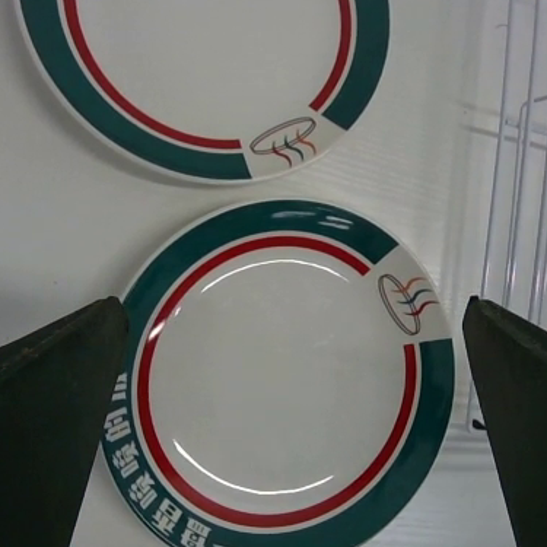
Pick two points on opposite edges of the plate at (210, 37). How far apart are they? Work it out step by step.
Physical span ≈ 19.7 cm
Edge pixels: (25, 37), (387, 37)
Span in pixels = 387 − 25 = 362 px
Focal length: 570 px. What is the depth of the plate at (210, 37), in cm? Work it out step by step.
Depth = focal length × physical span / span in pixels = 570 × 19.7 / 362 = 31.0 cm
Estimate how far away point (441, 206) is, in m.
0.363
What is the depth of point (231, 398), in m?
0.311
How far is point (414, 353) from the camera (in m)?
0.341
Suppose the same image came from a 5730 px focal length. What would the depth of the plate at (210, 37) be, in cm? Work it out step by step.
Depth = focal length × physical span / span in pixels = 5730 × 19.7 / 362 = 311.8 cm
